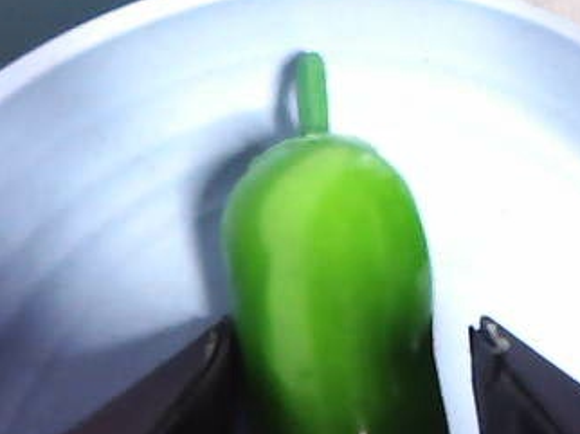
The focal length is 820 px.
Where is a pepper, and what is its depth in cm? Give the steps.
Location: (334, 289)
Edge pixels: (239, 351), (431, 326)
Span in the image = √((431 − 239)² + (351 − 326)²) = 194 px
True span ≈ 2.9 cm
Distance = focal length × true span ÷ span in the image = 820 × 2.9 ÷ 194 = 12.3 cm
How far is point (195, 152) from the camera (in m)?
0.148
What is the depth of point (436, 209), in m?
0.166
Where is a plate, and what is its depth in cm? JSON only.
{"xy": [36, 253], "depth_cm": 13.6}
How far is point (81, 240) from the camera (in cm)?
14.0
